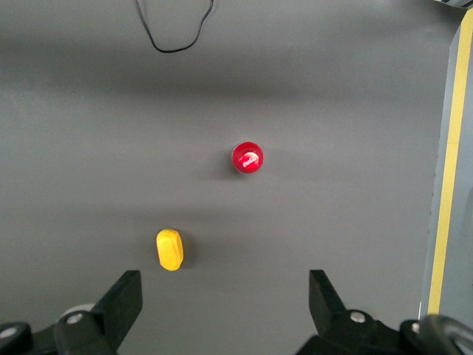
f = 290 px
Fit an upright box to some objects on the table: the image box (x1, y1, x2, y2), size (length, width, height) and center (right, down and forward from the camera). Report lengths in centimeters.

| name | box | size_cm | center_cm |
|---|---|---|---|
| yellow plastic block | [156, 229, 184, 271] | [7.9, 4.5, 4.4] | [-12.7, 13.9, 55.7] |

